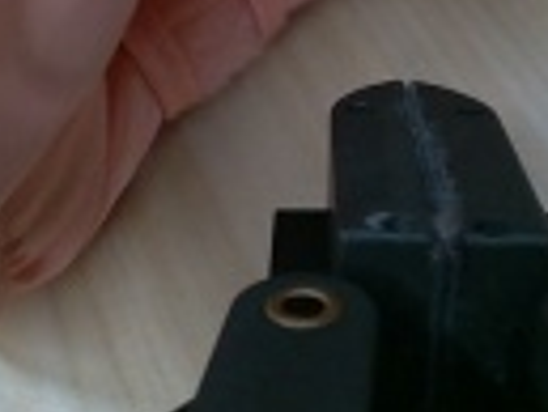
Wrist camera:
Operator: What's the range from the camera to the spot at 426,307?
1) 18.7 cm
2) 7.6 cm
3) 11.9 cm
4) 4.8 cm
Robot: 2
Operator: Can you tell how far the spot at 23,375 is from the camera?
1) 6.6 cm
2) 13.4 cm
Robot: 2
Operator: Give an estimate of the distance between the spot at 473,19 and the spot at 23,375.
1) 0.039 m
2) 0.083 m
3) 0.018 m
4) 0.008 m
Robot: 2
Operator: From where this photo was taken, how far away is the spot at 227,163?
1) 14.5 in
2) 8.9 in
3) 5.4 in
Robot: 3
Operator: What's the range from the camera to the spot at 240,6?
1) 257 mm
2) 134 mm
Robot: 2
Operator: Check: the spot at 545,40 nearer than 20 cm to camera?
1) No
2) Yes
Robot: 2
